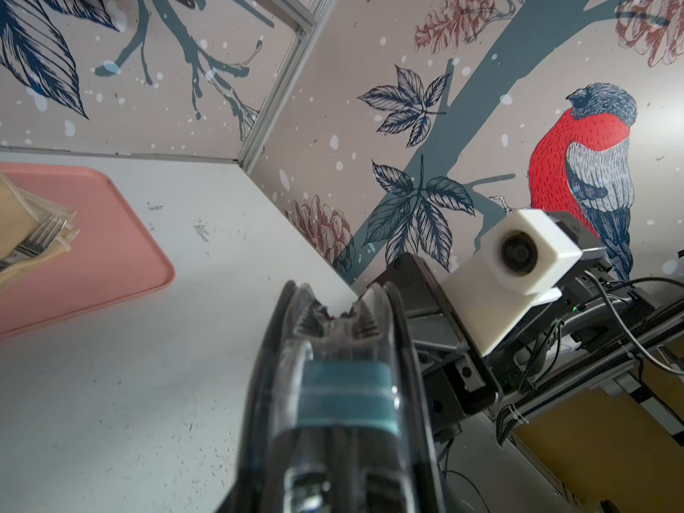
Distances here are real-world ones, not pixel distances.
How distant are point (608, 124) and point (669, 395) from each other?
0.52 m

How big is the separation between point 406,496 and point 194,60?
79.3cm

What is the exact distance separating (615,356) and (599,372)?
4.7 centimetres

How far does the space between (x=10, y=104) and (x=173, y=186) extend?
256 mm

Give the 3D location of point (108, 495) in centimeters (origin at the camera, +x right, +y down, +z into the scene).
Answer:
(-22.3, 21.3, 27.4)

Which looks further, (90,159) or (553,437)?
(553,437)

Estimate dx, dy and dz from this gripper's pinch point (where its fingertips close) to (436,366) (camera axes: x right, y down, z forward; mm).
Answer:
(57, 11, 74)

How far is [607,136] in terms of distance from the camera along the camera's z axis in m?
0.56

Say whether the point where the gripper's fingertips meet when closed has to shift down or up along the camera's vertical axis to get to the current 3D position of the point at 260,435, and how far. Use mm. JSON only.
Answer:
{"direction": "up", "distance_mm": 17}

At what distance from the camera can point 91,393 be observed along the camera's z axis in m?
0.32

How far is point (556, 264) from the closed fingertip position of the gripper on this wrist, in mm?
114

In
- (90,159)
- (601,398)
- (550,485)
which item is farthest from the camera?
(550,485)

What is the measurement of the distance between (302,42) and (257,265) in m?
0.58

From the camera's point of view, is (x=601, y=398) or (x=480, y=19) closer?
(x=480, y=19)

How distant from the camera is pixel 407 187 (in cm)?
74.5

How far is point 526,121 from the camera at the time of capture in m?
0.61

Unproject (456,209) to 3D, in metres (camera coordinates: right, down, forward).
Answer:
(0.278, -0.107, 0.706)

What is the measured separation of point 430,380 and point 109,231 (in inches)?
20.36

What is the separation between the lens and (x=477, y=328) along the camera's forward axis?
18.1 cm

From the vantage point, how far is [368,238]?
32.53 inches

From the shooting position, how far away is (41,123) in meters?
0.49

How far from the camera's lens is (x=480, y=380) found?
0.17m

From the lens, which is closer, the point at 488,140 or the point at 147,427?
the point at 147,427

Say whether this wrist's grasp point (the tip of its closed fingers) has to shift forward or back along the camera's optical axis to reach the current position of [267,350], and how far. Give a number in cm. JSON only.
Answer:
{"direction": "back", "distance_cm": 3.2}

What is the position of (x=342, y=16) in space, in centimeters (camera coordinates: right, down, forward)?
(0.1, -57.3, 72.4)

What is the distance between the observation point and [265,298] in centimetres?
57.3

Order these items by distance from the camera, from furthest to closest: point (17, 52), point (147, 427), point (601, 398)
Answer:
point (601, 398) > point (17, 52) > point (147, 427)
